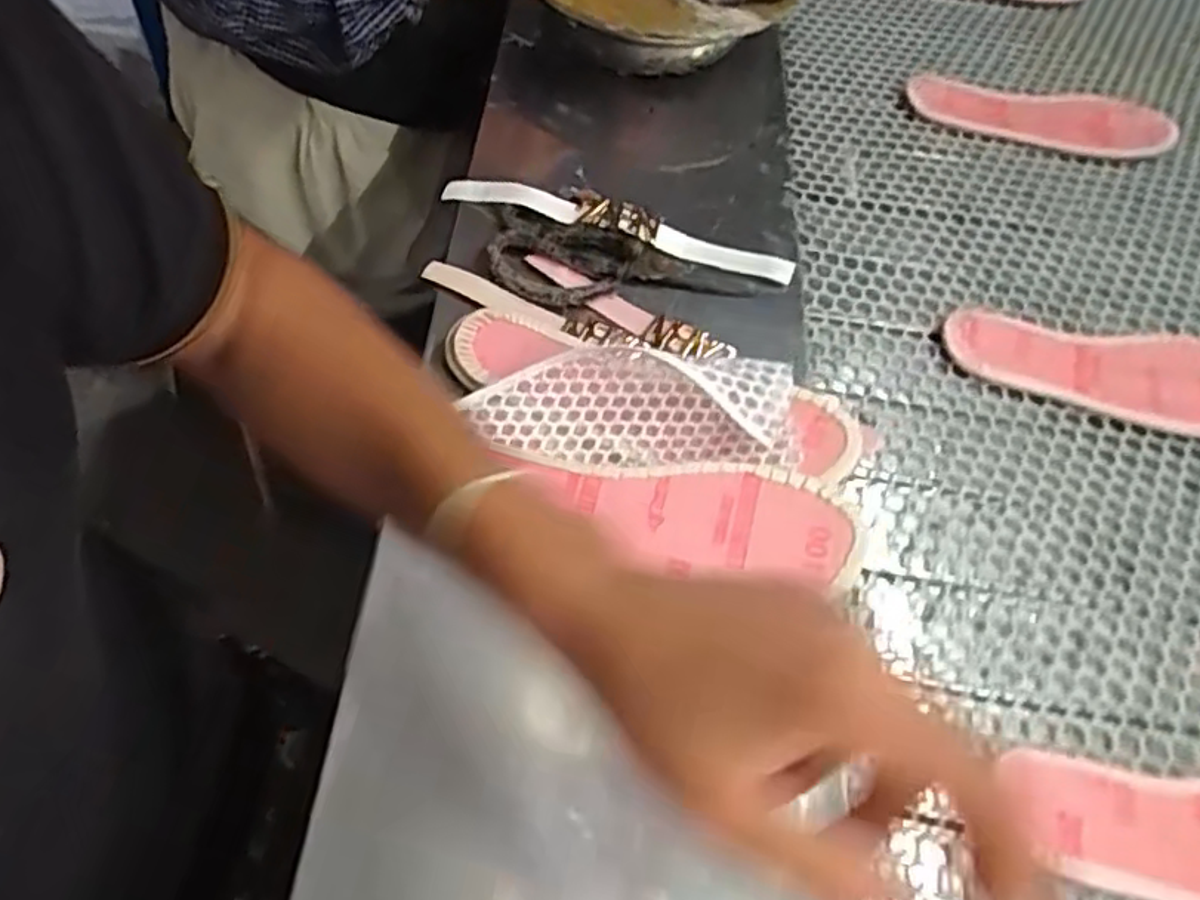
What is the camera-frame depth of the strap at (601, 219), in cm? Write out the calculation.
Opposite edges: (453, 181), (796, 268)
Physical size parallel to the image plane ≈ 25.5 cm
Size in the image = √((796 − 453)² + (268 − 181)²) = 354 px
Focal length ≈ 840 px
Depth = focal length × physical size / size in the image = 840 × 25.5 / 354 = 60.5 cm
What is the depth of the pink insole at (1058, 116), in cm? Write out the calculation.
Opposite edges: (907, 102), (1178, 138)
Physical size parallel to the image plane ≈ 24.5 cm
Size in the image = √((1178 − 907)² + (138 − 102)²) = 273 px
Depth = focal length × physical size / size in the image = 840 × 24.5 / 273 = 75.4 cm
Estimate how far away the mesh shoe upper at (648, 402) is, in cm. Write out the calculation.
Opposite edges: (463, 409), (790, 409)
Physical size parallel to the image plane ≈ 18.9 cm
Size in the image = 790 − 463 = 327 px
Depth = focal length × physical size / size in the image = 840 × 18.9 / 327 = 48.6 cm
